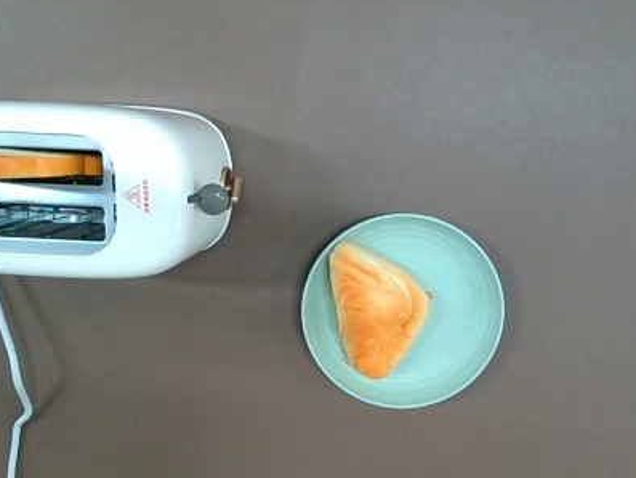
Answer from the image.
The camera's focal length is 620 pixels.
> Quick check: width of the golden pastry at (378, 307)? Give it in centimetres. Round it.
10
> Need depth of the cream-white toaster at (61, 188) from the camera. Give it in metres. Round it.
0.46
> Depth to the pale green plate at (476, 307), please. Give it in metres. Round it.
0.62
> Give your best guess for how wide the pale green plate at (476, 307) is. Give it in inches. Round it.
8
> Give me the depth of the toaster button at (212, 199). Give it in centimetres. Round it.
47
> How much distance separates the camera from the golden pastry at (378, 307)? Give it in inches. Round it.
23
